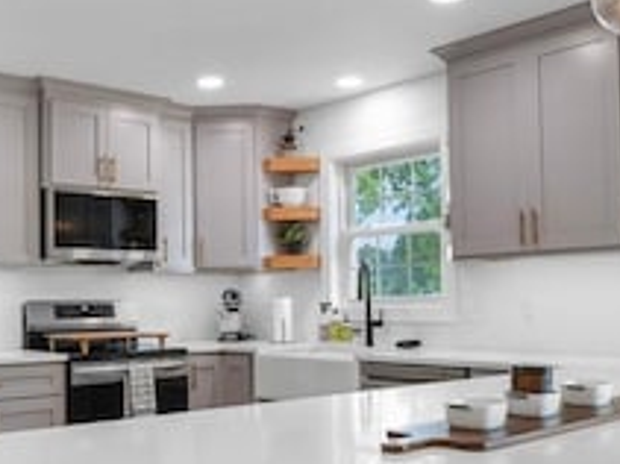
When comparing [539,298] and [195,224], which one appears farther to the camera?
[195,224]

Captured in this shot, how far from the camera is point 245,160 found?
528 cm

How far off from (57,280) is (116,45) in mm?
1546

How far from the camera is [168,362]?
4.59 meters

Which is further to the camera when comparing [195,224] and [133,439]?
[195,224]

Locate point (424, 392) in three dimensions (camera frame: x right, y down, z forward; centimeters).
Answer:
(33, 47, 250)

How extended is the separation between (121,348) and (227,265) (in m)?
0.98

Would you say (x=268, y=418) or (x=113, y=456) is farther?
(x=268, y=418)

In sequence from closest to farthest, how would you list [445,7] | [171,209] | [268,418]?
1. [268,418]
2. [445,7]
3. [171,209]

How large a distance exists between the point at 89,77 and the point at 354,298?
1967 mm

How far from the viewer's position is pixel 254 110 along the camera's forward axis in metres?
5.32

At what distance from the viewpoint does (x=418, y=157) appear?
490 centimetres

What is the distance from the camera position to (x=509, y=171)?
3.95 meters

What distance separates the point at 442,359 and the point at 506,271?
0.78 m

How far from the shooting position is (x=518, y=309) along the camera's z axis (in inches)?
167

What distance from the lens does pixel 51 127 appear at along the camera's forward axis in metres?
4.56

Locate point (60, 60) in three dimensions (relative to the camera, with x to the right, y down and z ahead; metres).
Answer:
(-1.23, -0.84, 4.23)

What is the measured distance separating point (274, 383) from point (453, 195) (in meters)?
1.31

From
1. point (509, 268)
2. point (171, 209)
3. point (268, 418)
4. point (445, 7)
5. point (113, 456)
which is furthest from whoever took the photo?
point (171, 209)

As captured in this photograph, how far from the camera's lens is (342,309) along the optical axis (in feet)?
16.8

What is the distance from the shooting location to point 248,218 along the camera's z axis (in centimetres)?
522

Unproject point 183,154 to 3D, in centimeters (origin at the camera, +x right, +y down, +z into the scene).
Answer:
(-77, -46, 521)

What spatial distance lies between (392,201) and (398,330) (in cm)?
76
